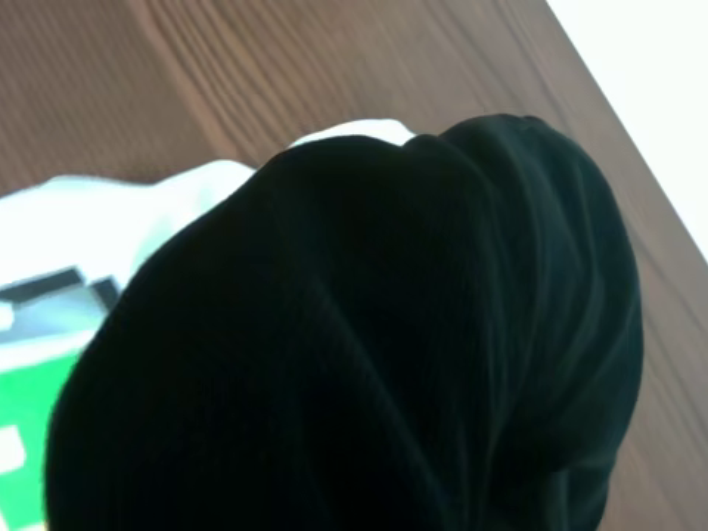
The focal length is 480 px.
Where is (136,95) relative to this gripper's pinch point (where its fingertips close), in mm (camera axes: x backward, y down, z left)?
(-121, -110, 99)

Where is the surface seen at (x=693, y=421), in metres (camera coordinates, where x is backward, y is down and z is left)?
(-0.334, 0.113, -0.246)

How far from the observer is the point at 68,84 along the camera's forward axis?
0.668ft

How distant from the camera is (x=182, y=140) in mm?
219

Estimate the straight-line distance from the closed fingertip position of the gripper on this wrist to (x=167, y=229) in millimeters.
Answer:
92

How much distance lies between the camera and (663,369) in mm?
335

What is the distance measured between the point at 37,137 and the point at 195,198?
0.263 ft

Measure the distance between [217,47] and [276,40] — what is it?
0.035 m

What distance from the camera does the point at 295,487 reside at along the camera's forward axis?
2.82 inches

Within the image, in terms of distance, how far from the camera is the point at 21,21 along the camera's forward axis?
0.203 meters

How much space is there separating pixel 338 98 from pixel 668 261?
0.303m

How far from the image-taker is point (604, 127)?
1.305 feet

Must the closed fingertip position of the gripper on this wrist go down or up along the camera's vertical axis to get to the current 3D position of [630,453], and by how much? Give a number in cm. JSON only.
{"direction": "down", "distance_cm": 8.4}

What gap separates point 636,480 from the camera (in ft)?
0.947

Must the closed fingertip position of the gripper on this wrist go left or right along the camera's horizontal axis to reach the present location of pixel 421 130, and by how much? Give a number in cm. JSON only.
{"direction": "right", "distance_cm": 3.9}

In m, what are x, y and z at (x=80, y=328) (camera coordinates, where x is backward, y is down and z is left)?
(-0.128, 0.017, 0.072)

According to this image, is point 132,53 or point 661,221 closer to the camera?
point 132,53

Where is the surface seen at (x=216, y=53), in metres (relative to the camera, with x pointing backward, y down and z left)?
(-0.242, -0.106, 0.069)

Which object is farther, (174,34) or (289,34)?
(289,34)

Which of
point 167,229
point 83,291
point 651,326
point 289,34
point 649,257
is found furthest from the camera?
point 649,257

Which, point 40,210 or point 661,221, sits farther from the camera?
point 661,221

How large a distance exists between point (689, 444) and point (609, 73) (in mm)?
303

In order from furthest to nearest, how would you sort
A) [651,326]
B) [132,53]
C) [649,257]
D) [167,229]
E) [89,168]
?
[649,257]
[651,326]
[132,53]
[89,168]
[167,229]

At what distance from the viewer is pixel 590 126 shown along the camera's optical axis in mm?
389

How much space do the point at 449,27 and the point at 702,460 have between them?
0.356 metres

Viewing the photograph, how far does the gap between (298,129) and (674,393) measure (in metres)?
0.316

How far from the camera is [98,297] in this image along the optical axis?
0.428 feet
